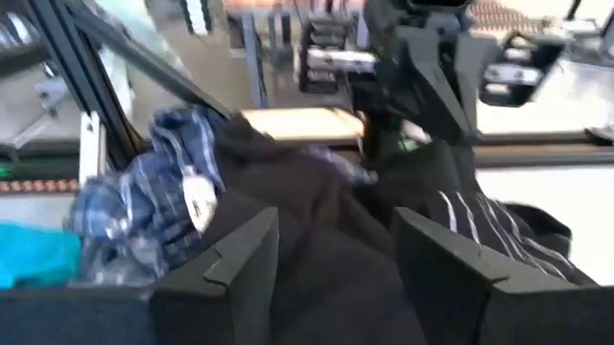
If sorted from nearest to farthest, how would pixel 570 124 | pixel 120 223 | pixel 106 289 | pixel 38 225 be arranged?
pixel 106 289
pixel 120 223
pixel 38 225
pixel 570 124

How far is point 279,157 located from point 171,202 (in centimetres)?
12.2

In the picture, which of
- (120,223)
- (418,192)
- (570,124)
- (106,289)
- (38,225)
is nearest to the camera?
(106,289)

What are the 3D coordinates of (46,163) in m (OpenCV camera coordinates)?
(-0.391, -0.014, 0.467)

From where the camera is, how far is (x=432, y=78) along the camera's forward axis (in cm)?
18.8

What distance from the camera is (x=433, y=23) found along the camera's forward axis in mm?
200

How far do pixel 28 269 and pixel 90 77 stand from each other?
0.214 meters

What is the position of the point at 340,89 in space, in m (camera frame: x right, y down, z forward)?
(0.026, -0.062, 0.235)

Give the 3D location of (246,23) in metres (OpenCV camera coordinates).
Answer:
(-0.336, -0.840, 1.753)

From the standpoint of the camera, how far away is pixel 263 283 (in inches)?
3.30

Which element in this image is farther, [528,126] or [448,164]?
[528,126]

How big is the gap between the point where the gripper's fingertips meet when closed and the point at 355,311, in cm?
9.8

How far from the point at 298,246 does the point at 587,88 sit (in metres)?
3.419

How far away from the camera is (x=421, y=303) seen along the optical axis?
3.40 inches

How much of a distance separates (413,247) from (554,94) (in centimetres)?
320.4

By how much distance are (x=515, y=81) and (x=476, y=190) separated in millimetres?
90

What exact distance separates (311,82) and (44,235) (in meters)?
0.282

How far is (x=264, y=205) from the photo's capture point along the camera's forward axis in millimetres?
201

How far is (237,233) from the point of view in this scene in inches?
3.27

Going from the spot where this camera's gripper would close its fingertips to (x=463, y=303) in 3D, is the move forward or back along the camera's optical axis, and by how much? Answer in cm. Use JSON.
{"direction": "back", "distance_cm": 4.2}

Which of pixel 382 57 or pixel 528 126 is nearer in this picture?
pixel 382 57

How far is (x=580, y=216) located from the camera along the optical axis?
1.190 ft

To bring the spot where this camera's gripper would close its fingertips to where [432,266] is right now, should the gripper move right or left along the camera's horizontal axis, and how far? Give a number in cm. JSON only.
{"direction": "right", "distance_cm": 2.2}

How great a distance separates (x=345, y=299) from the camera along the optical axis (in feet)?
0.605

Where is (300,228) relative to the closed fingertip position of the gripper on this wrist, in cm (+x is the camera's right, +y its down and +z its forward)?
(-1.4, 1.7, 9.1)

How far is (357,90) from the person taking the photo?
0.394m

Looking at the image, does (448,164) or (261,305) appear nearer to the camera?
(261,305)
